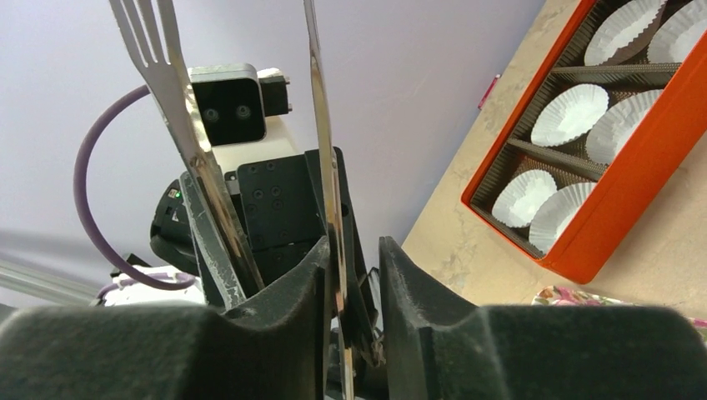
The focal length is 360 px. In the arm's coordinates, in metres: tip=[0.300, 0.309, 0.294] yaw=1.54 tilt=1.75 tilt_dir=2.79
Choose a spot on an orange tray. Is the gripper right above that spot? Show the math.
Orange tray: at (651, 156)
Spot straight below the gripper: right of the picture
Offset right in the picture ≈ 0.101 m (measured parallel to the ground, though from here the point appears left of the landing spot)
Offset up in the picture ≈ 0.170 m
Picture right, in the arm's axes = (cos(yaw), sin(yaw)) = (cos(1.54), sin(1.54)) = (0.031, 1.000)
Picture up, in the arm's axes = (-sin(yaw), cos(yaw)) = (-1.000, 0.031)
Move = offset right · picture right + offset up · picture up = 0.101 · (0.031, 1.000) + 0.170 · (-1.000, 0.031) = (-0.167, 0.106) m
Target = tip + move = (0.300, 0.309) + (-0.167, 0.106) = (0.133, 0.415) m
Length of the move = √((-0.167)² + 0.106²) = 0.198 m
Lined up (within 0.02 m)? 0.198 ≥ 0.02, so no
